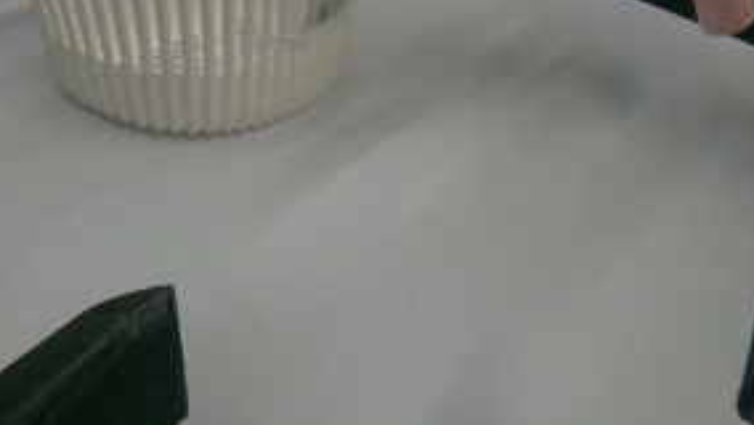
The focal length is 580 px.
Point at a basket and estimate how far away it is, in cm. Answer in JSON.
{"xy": [197, 33], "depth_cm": 22.2}
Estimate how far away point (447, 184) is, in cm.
27.7
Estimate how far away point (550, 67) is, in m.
0.390
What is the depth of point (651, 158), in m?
0.334
